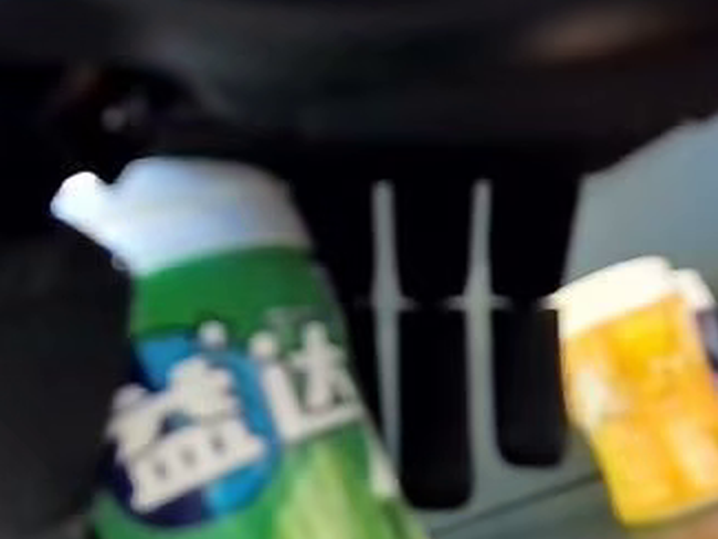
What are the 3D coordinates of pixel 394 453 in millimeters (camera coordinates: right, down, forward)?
(6, 31, 110)

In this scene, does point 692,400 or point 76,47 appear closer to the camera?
point 76,47

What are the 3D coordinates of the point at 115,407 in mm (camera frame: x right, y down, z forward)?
(-26, 15, 72)

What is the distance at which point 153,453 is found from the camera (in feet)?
0.234

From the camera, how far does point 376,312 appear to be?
0.371 ft

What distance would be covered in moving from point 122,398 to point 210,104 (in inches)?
1.25

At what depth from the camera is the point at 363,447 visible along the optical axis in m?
0.077

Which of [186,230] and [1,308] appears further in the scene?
[186,230]

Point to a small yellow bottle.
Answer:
[661, 392]

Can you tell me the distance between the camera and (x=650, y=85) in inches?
2.47

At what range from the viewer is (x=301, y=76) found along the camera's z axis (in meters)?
0.061

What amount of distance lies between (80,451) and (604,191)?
0.305 m

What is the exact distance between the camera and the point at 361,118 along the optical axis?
6.7 cm

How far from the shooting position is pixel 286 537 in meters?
0.069

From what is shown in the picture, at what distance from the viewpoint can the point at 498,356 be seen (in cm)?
11.8

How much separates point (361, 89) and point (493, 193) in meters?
0.048

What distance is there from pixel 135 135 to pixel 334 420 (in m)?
0.037

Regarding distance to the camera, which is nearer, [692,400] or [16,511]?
[16,511]
